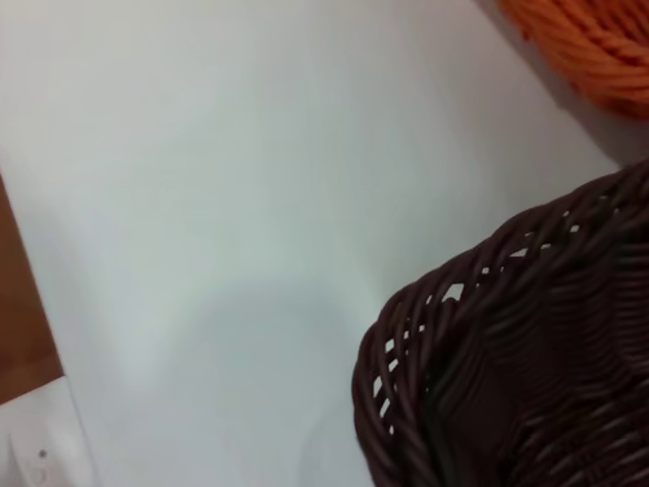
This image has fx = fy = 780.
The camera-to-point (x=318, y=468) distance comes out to 28 centimeters.
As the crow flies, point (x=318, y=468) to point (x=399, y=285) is 7 centimeters.
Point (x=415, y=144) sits 31 centimeters from the camera.
